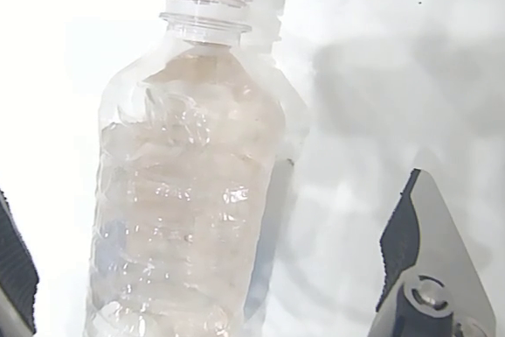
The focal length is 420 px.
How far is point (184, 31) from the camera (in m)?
0.14
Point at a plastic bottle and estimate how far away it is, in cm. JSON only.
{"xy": [190, 135], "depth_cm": 13.6}
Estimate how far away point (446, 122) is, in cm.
15.5
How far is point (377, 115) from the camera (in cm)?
16.3
